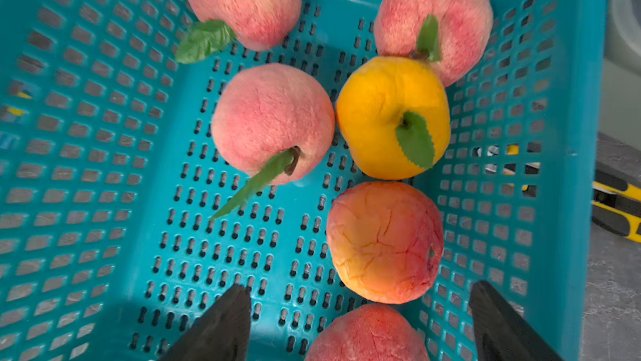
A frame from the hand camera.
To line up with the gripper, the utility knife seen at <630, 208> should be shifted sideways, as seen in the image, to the left.
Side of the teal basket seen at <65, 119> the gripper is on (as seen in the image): right
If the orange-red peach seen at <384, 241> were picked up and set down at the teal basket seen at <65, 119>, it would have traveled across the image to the left.
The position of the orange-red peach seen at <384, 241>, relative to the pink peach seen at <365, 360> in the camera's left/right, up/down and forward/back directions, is 10 millimeters right, 56 millimeters up and 4 millimeters forward.
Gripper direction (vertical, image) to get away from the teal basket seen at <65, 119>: down.
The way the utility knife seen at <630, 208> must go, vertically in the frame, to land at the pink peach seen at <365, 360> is down.
